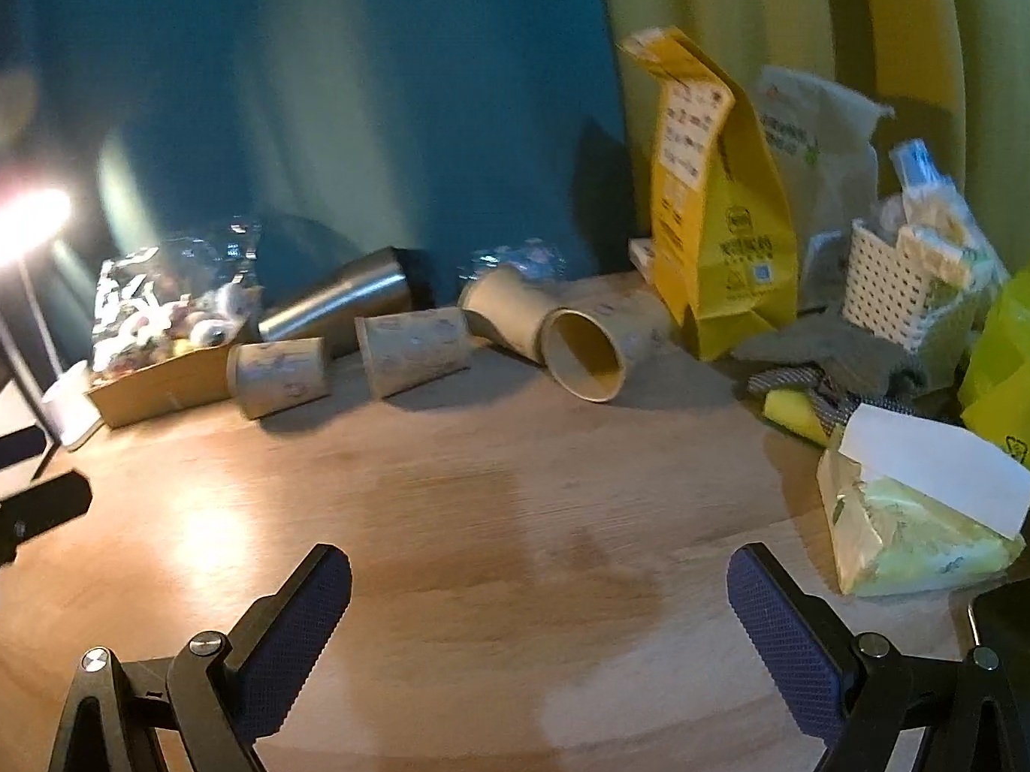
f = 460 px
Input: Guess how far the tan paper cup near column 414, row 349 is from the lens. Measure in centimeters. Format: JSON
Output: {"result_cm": 35.2}
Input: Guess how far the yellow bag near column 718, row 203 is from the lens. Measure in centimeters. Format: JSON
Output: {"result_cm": 28.7}
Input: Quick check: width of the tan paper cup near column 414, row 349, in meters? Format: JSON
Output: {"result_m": 0.059}
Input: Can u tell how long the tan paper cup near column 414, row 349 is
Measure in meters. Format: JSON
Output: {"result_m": 0.089}
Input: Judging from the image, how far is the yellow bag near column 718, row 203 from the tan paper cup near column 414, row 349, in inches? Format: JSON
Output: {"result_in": 10.1}
